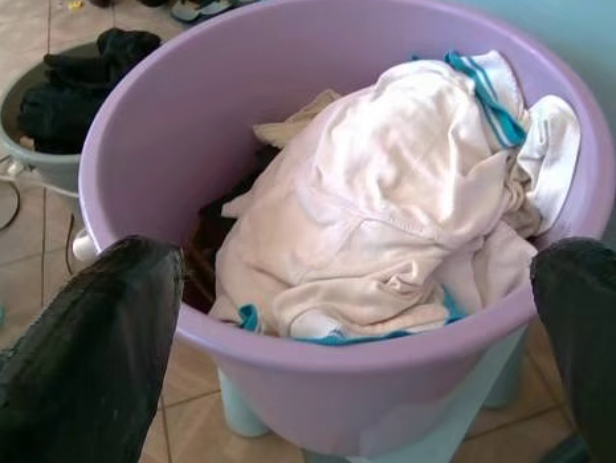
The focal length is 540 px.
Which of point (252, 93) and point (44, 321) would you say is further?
point (252, 93)

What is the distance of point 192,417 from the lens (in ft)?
2.685

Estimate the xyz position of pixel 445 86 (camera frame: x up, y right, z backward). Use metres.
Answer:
(0.104, 0.100, -0.385)

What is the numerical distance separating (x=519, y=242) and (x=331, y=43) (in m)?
0.238

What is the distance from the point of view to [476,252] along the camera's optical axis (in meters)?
0.343

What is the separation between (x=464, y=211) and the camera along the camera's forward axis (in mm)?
336

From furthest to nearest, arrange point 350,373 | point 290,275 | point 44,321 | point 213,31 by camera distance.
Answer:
point 213,31
point 290,275
point 350,373
point 44,321

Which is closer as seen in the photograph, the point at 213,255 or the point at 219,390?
the point at 213,255

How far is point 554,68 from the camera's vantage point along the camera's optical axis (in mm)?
360

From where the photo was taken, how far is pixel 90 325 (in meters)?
0.068

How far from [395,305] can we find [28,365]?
26.0 cm

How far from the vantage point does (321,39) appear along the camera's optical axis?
0.463 meters

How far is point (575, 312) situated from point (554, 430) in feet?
2.641

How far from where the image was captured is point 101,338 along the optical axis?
0.069 m

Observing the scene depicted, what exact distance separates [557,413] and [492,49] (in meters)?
0.603

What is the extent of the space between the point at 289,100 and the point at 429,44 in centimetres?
13.4

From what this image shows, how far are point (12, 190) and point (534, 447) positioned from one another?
1088 millimetres

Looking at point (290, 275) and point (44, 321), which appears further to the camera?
point (290, 275)

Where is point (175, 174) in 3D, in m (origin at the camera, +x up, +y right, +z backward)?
(0.046, -0.108, -0.440)

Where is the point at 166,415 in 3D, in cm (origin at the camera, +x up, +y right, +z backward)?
(-27.9, -21.5, -82.2)

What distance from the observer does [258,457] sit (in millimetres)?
775

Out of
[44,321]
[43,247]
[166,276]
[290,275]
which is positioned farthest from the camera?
[43,247]

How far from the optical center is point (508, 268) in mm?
340
